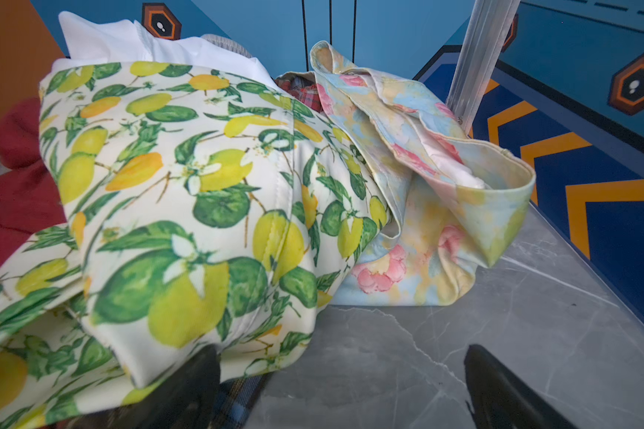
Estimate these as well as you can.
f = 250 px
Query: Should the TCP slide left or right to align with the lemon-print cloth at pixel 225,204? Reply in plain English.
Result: To grasp the lemon-print cloth at pixel 225,204, the jaws have to slide left.
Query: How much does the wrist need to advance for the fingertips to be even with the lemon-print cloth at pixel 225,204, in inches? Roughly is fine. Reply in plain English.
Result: In the gripper's forward direction, the gap from the tips to the lemon-print cloth at pixel 225,204 measures 1 inch.
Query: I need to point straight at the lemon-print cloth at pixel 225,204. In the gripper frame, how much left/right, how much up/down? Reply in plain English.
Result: To center the lemon-print cloth at pixel 225,204 on the tool axis, the gripper moves 1.7 inches to the left and 1.9 inches up.
